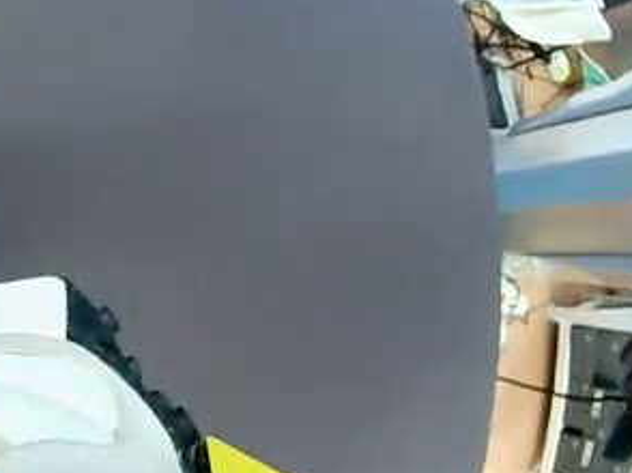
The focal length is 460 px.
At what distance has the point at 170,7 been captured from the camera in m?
0.35

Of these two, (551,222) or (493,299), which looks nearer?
(493,299)

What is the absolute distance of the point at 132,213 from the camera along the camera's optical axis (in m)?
0.33

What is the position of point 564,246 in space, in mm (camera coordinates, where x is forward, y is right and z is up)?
(760, 472, -9)

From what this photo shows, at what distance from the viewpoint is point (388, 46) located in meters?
0.45

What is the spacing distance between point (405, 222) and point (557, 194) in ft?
1.43

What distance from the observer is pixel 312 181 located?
0.40m

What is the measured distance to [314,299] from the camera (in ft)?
1.30

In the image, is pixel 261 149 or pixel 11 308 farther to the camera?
pixel 261 149

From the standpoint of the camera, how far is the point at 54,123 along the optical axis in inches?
11.83

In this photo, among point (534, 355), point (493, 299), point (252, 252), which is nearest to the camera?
point (252, 252)

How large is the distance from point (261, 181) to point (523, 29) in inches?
45.60

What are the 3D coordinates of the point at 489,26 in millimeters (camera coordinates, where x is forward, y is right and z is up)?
(1371, 641, 697)

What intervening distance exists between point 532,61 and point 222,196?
1392 mm

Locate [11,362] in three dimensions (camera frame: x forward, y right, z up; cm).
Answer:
(7.1, -5.7, -2.4)

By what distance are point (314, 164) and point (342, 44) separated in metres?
0.13

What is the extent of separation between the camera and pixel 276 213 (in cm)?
38.3

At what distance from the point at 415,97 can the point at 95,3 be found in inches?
12.82

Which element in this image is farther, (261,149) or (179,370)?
(261,149)

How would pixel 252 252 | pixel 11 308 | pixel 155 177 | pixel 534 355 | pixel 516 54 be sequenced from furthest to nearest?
1. pixel 534 355
2. pixel 516 54
3. pixel 252 252
4. pixel 155 177
5. pixel 11 308

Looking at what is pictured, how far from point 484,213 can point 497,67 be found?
3.111ft

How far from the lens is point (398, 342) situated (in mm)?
440

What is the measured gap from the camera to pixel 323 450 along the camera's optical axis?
399mm
